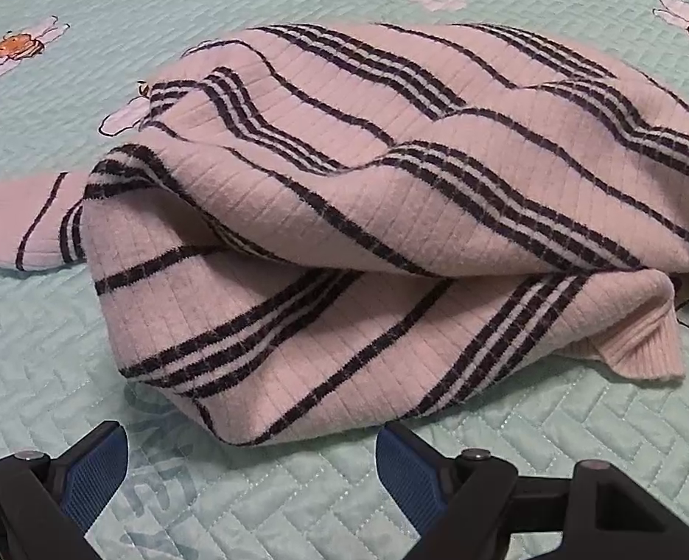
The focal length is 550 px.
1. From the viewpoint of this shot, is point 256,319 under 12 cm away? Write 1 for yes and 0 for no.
0
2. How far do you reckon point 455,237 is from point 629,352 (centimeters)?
10.9 cm.
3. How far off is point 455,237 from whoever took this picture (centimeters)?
21.7 cm.
